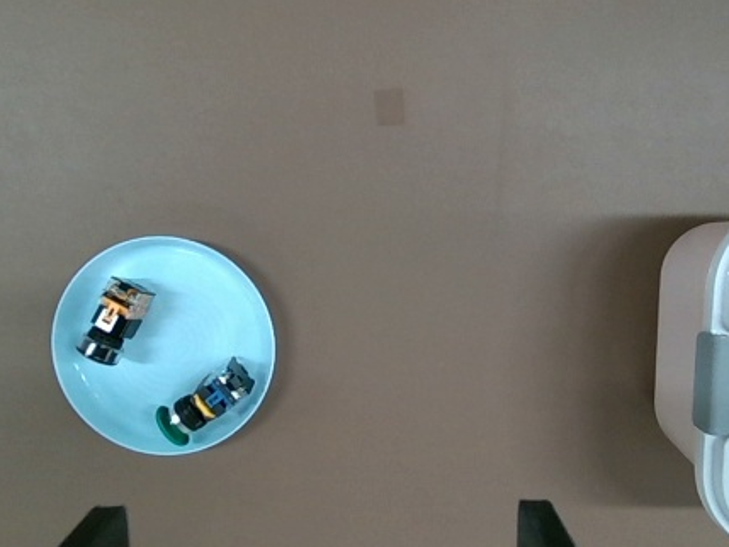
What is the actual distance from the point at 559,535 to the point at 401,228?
0.430 m

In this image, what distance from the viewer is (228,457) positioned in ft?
1.883

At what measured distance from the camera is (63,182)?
1.803 ft

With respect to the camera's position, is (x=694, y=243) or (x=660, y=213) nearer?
(x=694, y=243)

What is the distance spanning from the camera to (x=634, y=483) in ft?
1.881

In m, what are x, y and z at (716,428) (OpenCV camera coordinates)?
(0.220, 0.098, 0.409)

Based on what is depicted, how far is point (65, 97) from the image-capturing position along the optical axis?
540 mm

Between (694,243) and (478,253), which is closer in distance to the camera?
(694,243)

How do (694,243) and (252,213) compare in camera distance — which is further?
(252,213)

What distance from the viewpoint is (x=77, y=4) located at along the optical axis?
531 millimetres

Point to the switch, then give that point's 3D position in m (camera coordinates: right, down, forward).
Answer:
(119, 318), at (-0.195, 0.036, 0.524)

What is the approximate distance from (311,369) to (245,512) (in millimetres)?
142

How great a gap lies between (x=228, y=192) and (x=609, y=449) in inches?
15.52

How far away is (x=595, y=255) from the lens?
0.553m

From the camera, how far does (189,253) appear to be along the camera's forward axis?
551mm

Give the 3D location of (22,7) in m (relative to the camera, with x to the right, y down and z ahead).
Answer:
(-0.278, -0.216, 0.532)

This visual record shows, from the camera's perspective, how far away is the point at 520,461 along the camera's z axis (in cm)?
57.2

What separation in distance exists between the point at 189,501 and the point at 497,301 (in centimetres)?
32.0
